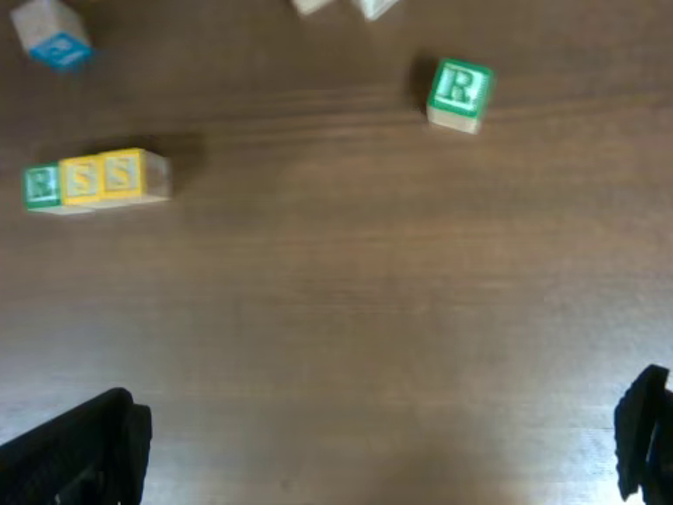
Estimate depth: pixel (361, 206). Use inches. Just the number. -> 11.9
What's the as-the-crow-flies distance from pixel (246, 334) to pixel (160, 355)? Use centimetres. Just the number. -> 6.7
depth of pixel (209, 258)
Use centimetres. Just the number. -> 32.5
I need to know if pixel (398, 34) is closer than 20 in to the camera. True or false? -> true
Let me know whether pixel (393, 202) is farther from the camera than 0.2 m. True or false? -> true
